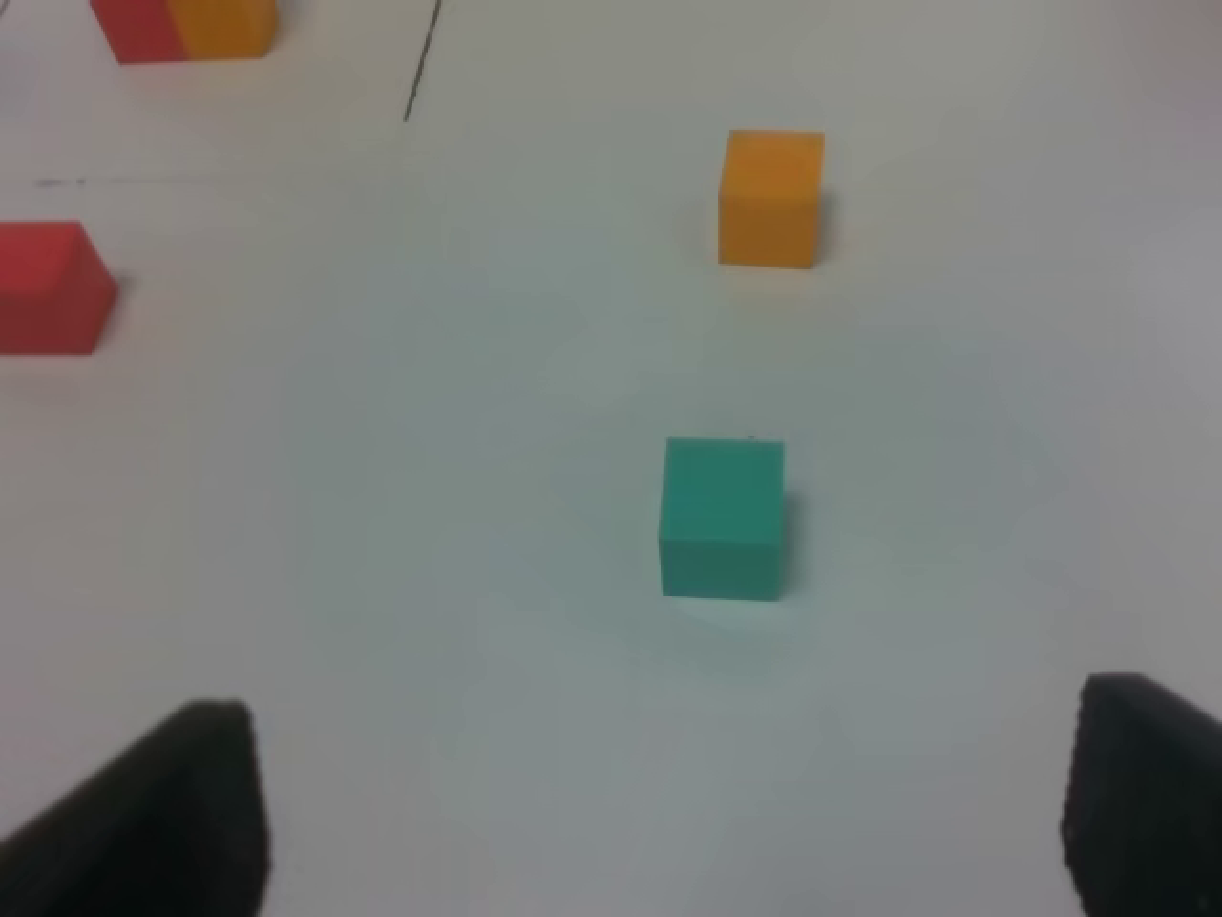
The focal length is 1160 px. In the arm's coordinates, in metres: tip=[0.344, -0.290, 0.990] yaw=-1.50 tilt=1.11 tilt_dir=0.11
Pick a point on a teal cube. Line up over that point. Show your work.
Teal cube: at (722, 516)
Spot straight below the gripper: below the image
Gap right in the image ≈ 0.027 m
Gap up in the image ≈ 0.182 m
Image right, in the arm's axes = (cos(yaw), sin(yaw)) = (cos(-1.50), sin(-1.50)) = (0.071, -0.997)
Image up, in the arm's axes = (-sin(yaw), cos(yaw)) = (0.997, 0.071)
Move = gap right × image right + gap up × image up = 0.027 × (0.071, -0.997) + 0.182 × (0.997, 0.071) = (0.183, -0.014) m
New position = tip + move = (0.344, -0.290) + (0.183, -0.014) = (0.527, -0.304) m
Distance to move = √(0.183² + (-0.014)²) = 0.184 m
Lined up before the move (within 0.02 m)? 0.184 ≥ 0.02, so no
